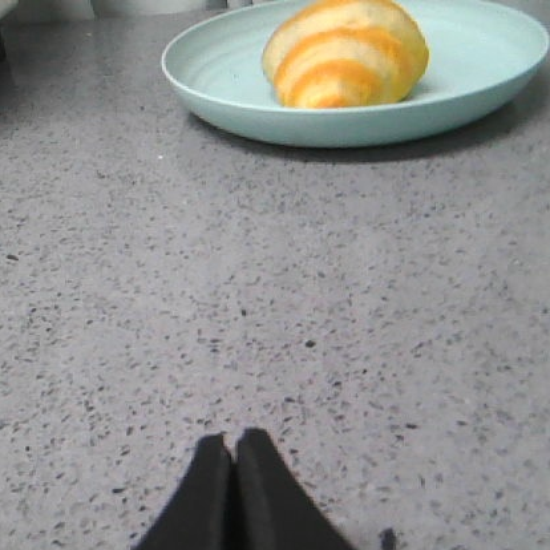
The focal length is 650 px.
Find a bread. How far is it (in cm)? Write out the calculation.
Position in the image: (344, 55)
Opposite edges: (263, 55), (428, 55)
Apparent size = 428 - 263 = 165 px
Real size ≈ 8.4 cm
Depth = focal length · real size / apparent size = 650 · 8.4 / 165 = 33.1 cm
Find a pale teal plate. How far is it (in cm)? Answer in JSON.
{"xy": [470, 75], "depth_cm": 36.2}
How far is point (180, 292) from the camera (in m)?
0.233
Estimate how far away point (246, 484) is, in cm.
9.3
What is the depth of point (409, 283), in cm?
22.6
